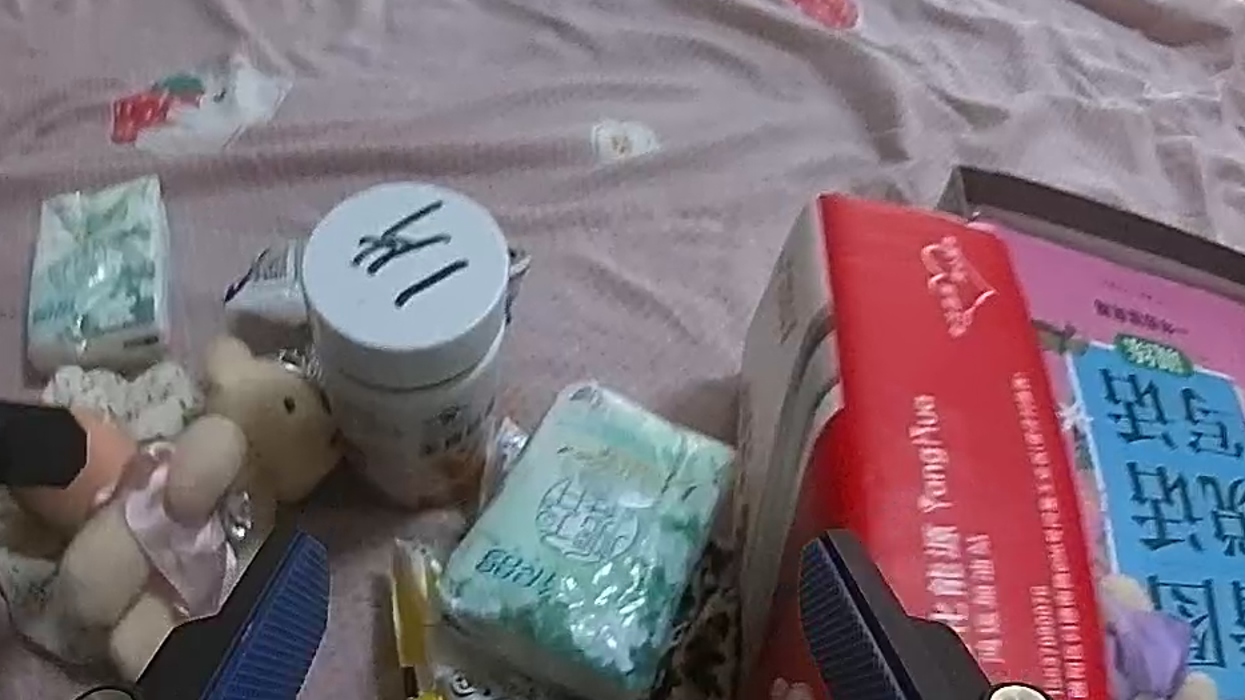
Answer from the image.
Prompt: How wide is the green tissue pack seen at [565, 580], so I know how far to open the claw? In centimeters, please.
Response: Somewhere near 5.2 centimeters.

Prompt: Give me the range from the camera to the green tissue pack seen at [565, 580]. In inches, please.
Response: 7.2 inches from the camera.

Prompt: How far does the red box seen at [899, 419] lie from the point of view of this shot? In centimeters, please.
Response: 18.0 centimeters, roughly.

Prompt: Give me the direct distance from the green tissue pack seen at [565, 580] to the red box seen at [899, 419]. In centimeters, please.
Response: Roughly 8.5 centimeters in a straight line.

